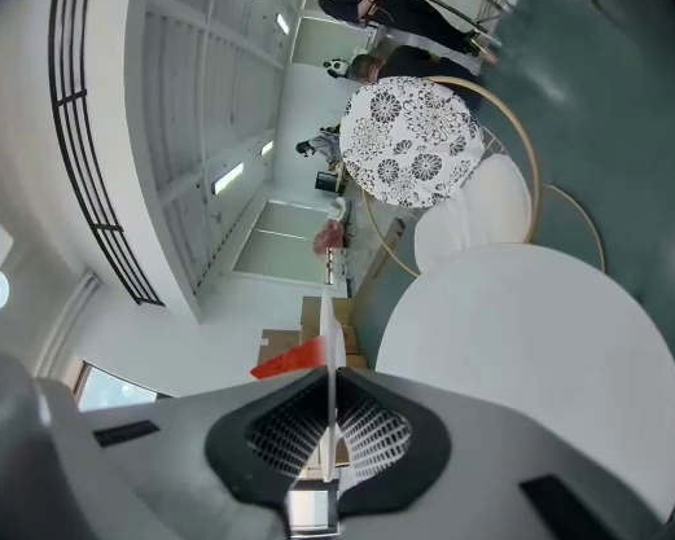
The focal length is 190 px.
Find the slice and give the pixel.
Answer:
(286, 356)

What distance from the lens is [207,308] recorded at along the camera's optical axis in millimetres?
2708

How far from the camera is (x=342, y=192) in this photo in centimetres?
534.9

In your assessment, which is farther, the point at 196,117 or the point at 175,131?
the point at 196,117

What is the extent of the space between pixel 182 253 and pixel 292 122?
4.293m

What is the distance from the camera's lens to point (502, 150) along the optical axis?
0.329 meters

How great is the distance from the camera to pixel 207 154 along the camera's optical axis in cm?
236.8

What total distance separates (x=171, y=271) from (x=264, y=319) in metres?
1.506

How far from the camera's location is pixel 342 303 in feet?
10.369

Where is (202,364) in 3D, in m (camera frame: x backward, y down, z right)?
(-2.156, 1.262, -1.789)

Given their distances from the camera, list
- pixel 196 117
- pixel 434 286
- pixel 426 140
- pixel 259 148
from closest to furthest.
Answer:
pixel 434 286 < pixel 426 140 < pixel 196 117 < pixel 259 148

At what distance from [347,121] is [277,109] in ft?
18.033

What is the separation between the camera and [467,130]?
344 mm

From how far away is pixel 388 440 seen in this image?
0.065 metres

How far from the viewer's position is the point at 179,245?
86.53 inches

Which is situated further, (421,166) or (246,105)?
(246,105)

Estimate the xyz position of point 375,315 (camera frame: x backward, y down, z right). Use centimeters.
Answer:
(-203.7, 48.4, 40.0)

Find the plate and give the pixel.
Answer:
(332, 321)
